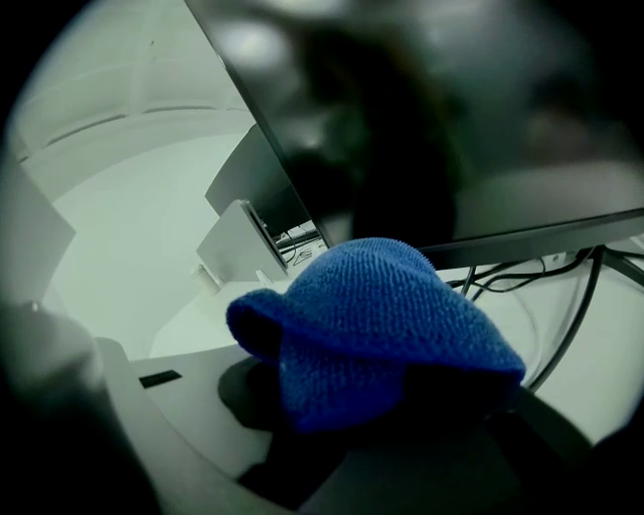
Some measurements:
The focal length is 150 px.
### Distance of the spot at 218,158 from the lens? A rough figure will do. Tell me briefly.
Close to 1.68m.

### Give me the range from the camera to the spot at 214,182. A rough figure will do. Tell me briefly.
The depth is 0.59m.

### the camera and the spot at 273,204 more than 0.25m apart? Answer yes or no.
Yes.

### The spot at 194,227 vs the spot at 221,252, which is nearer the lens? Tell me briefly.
The spot at 221,252.

